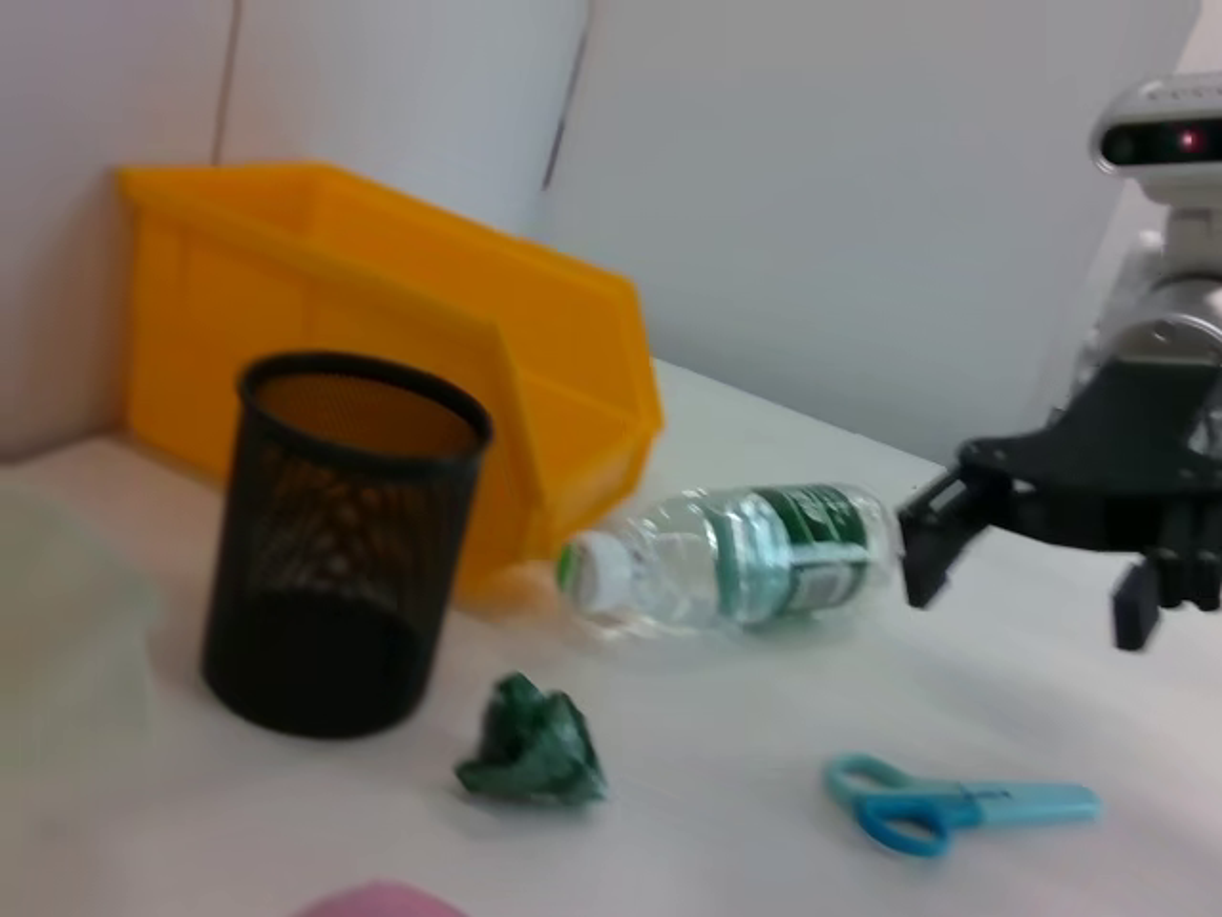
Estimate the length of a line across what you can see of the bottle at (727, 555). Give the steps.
Actual size ≈ 5.9 cm
Opposite edges: (722, 491), (733, 627)
Size in the image = √((733 − 722)² + (627 − 491)²) = 136 px
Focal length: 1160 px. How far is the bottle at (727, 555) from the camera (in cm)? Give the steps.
Depth = focal length × actual size / size in the image = 1160 × 5.9 / 136 = 50.3 cm
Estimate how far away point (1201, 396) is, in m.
0.410
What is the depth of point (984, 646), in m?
0.584
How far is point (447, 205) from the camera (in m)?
0.758
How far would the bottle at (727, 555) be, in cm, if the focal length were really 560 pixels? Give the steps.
Depth = focal length × actual size / size in the image = 560 × 5.9 / 136 = 24.3 cm
